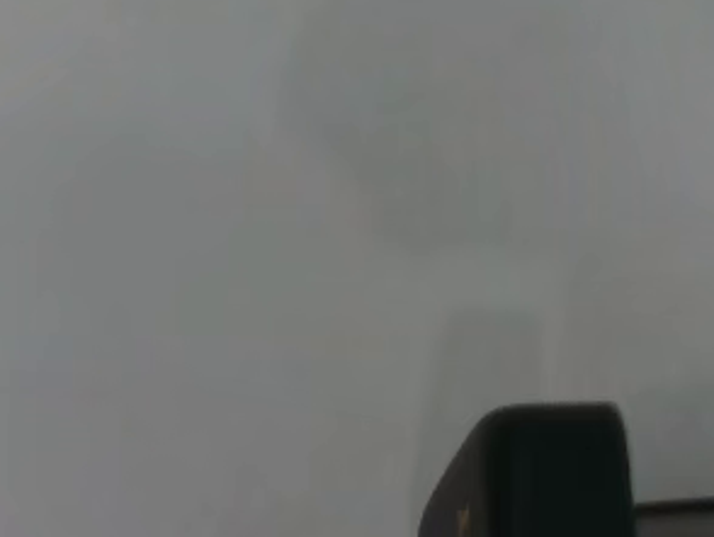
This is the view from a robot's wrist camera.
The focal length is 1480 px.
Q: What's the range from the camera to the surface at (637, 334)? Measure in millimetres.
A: 387mm
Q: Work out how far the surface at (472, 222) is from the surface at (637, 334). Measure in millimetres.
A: 51mm
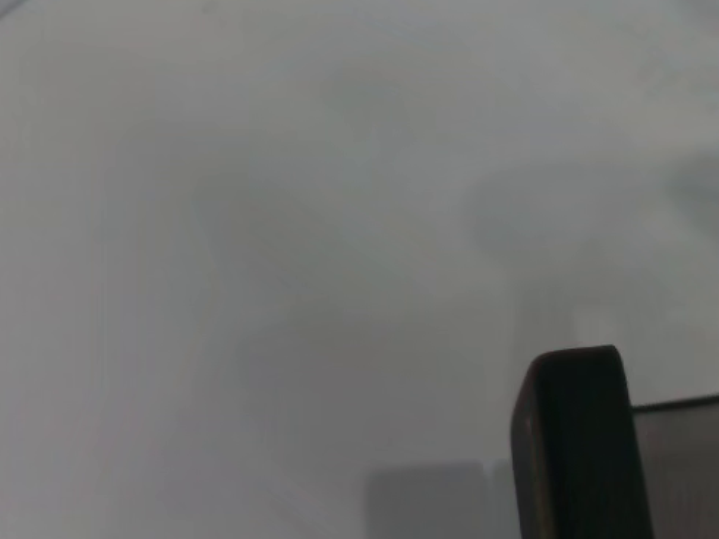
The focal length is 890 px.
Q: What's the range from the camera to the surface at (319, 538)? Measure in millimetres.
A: 486mm
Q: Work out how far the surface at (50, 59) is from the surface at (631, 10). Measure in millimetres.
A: 401mm
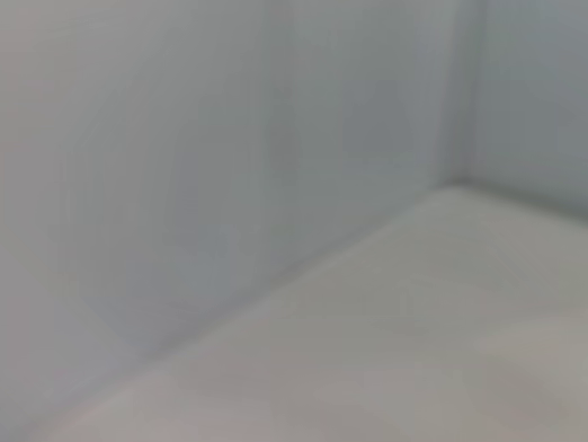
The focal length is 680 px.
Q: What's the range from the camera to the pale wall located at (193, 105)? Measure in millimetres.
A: 586mm
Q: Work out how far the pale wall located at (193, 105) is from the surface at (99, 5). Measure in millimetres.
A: 126mm
